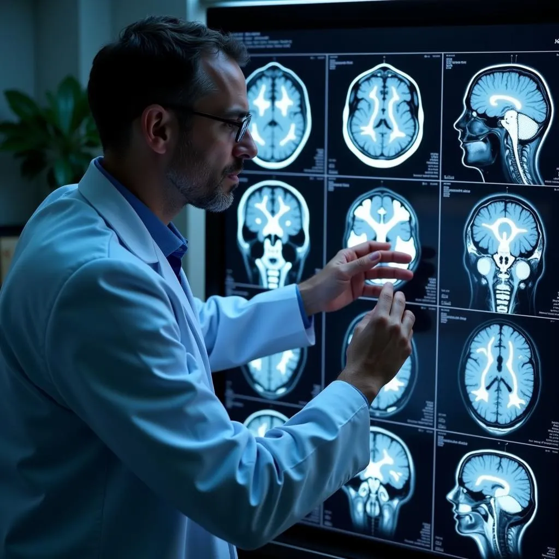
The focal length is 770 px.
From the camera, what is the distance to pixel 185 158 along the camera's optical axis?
1139mm

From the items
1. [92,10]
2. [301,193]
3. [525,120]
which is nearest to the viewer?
[525,120]

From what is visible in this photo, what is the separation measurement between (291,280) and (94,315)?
2.57ft

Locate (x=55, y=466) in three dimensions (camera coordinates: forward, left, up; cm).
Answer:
(107, 31, -26)

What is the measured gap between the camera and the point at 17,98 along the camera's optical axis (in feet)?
6.94

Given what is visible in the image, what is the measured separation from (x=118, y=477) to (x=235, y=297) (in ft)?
1.89

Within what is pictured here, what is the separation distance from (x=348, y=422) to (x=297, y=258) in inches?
26.5

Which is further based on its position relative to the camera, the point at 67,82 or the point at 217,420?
the point at 67,82

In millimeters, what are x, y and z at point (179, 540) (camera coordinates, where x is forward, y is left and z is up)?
(1077, 141, -368)

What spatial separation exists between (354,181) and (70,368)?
0.81 m

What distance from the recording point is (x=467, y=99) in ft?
4.68

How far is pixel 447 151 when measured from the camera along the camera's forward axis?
4.80ft

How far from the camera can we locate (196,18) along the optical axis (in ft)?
5.74

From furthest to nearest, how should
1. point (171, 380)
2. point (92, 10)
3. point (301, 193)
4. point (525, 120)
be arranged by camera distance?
point (92, 10) > point (301, 193) > point (525, 120) > point (171, 380)

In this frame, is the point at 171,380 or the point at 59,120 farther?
the point at 59,120

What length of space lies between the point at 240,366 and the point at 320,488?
751mm

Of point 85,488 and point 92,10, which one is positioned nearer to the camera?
point 85,488

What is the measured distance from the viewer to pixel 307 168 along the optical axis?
1.64m

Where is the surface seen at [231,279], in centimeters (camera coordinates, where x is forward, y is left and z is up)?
(178, 11, 0)

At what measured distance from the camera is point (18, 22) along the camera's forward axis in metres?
2.19

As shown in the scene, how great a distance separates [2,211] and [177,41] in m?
1.32

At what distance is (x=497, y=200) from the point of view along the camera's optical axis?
1423mm

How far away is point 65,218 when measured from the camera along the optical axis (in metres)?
1.11
